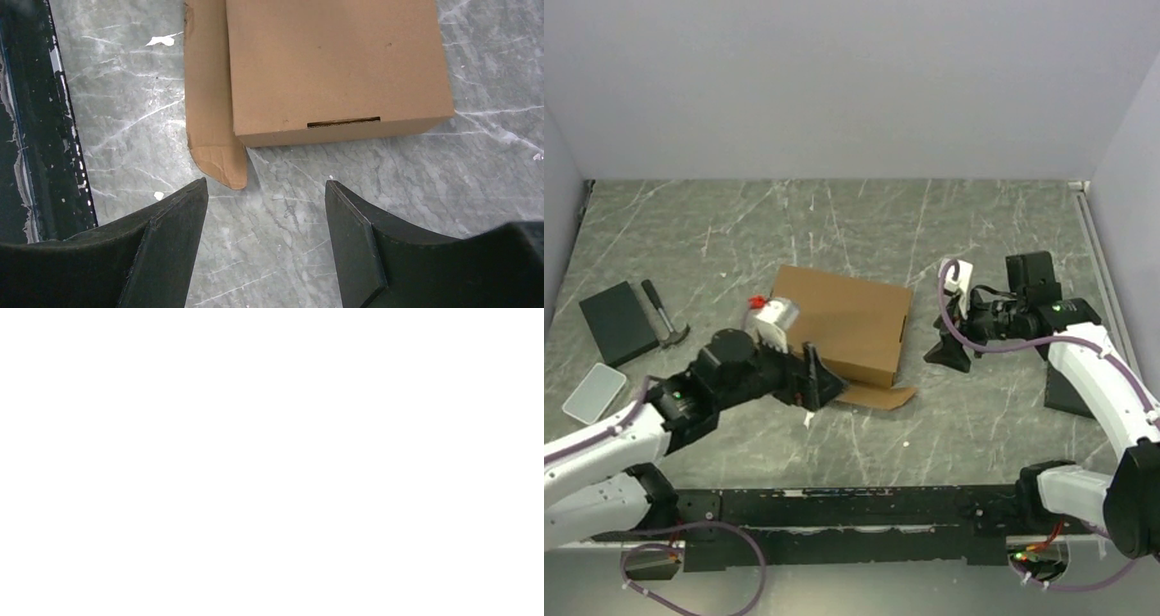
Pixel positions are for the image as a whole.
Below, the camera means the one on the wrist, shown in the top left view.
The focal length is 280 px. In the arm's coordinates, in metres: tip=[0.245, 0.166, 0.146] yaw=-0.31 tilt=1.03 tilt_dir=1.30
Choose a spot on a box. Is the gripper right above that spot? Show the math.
Box: at (334, 64)
Going straight down, the gripper lands at: (281, 192)
Error right in the image: about 0.048 m
Error up in the image: about 0.106 m
Image right, in the arm's axes = (cos(yaw), sin(yaw)) = (cos(-0.31), sin(-0.31)) = (0.952, -0.305)
Image up, in the arm's axes = (-sin(yaw), cos(yaw)) = (0.305, 0.952)
Move = error right * image right + error up * image up = 0.048 * (0.952, -0.305) + 0.106 * (0.305, 0.952) = (0.078, 0.086) m
Target = tip + move = (0.245, 0.166) + (0.078, 0.086) = (0.323, 0.252) m
Distance to move = sqrt(0.078^2 + 0.086^2) = 0.116 m
Lined up (within 0.02 m)? 0.116 >= 0.02, so no
